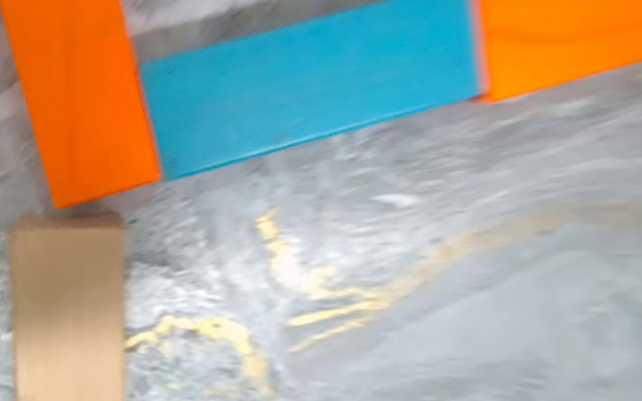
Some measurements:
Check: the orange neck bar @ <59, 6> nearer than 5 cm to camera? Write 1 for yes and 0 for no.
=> 0
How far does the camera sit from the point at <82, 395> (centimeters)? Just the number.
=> 14
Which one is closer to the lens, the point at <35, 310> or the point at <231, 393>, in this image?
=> point at <35, 310>
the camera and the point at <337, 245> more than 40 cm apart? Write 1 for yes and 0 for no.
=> 0
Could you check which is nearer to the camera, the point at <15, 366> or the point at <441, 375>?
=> point at <15, 366>
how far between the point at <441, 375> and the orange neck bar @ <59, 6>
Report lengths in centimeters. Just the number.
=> 15
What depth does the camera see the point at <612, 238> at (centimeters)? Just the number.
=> 20
